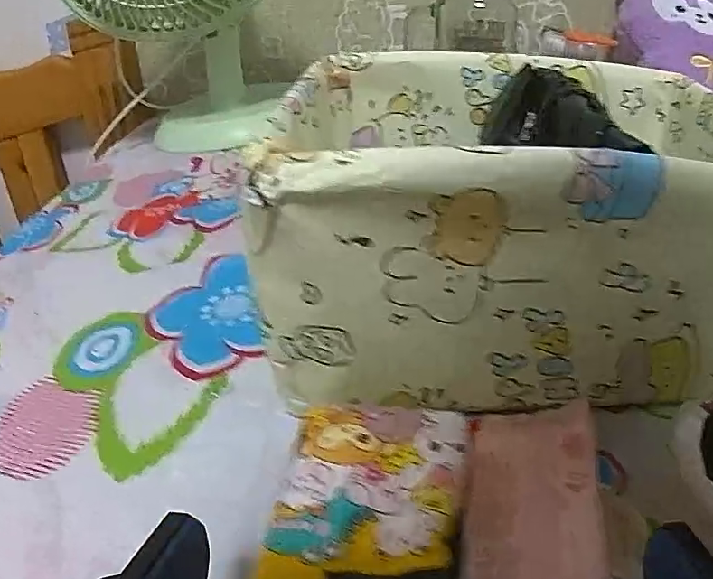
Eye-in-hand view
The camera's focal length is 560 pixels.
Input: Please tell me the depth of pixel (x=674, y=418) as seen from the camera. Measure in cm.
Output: 17.6 cm from the camera.
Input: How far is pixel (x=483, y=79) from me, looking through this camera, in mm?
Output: 258 mm or so.
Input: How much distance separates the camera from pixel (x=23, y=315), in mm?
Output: Maybe 278 mm.
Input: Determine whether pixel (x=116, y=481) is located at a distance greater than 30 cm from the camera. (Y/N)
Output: N
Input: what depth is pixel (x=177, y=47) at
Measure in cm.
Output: Approximately 58.4 cm.
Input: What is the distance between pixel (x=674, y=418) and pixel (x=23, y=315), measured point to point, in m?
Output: About 0.325 m apart.
